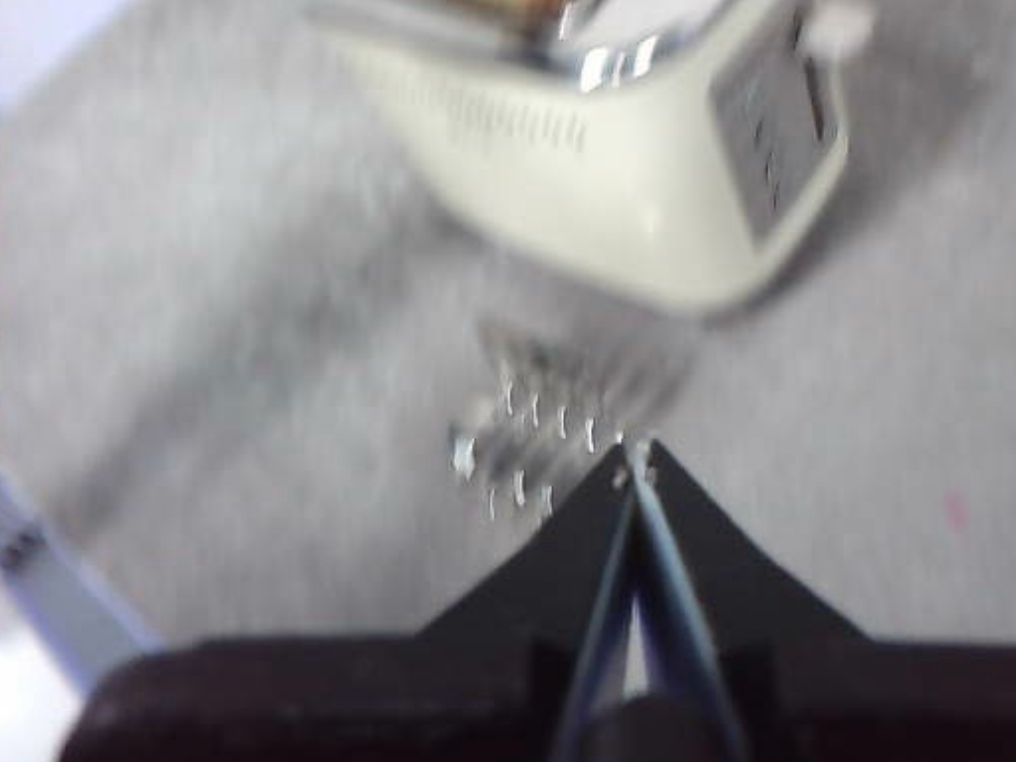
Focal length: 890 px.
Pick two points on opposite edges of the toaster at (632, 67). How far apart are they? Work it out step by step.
Real span ≈ 24.3 cm
Edges: (350, 67), (838, 67)
Apparent span = 838 - 350 = 488 px
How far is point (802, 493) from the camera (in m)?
0.407
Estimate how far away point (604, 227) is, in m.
0.432
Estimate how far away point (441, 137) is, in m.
0.460
